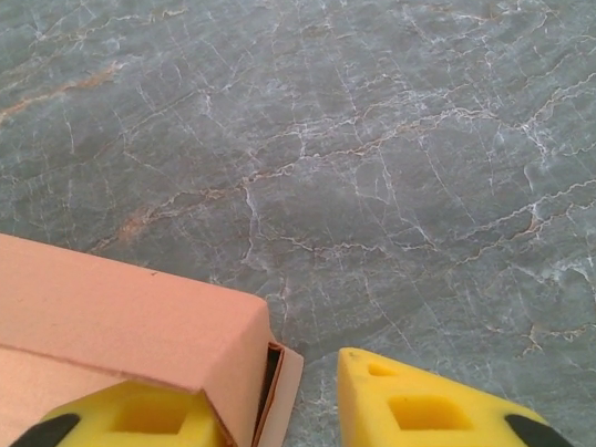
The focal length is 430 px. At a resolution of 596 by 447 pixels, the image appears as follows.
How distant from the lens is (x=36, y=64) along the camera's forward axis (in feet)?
0.845

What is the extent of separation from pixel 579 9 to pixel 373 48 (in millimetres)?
119

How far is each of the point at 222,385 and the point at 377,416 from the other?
0.027 m

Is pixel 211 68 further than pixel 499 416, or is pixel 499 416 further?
pixel 211 68

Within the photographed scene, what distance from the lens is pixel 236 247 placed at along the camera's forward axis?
0.211m

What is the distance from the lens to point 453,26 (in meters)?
0.245

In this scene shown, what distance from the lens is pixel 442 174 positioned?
216 mm

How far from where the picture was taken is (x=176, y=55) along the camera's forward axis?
0.826 ft

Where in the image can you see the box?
[74,298]

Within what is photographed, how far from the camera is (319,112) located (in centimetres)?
23.2

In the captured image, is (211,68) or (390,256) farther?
(211,68)

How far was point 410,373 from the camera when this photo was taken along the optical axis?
79 mm

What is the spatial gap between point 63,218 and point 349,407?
0.641 ft

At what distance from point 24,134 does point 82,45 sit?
0.066m

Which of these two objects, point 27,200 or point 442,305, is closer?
point 442,305

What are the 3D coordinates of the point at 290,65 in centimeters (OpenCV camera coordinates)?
(-0.4, -9.0, 24.4)

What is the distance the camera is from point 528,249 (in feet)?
0.659

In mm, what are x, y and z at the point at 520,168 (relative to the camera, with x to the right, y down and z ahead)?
(110, -27, 214)
